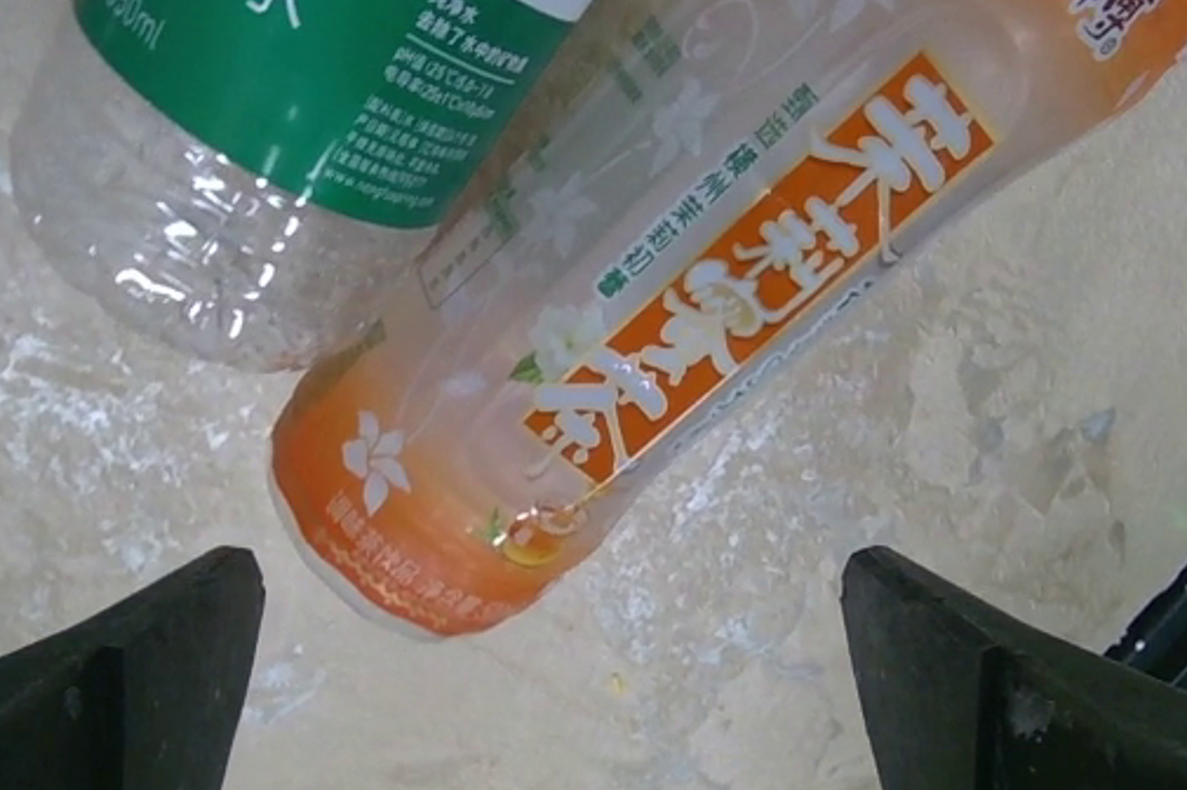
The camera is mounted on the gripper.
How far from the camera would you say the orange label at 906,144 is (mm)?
145
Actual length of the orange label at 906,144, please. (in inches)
3.2
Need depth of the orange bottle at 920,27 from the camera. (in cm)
13.8
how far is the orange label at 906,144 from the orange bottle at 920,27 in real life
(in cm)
1.6
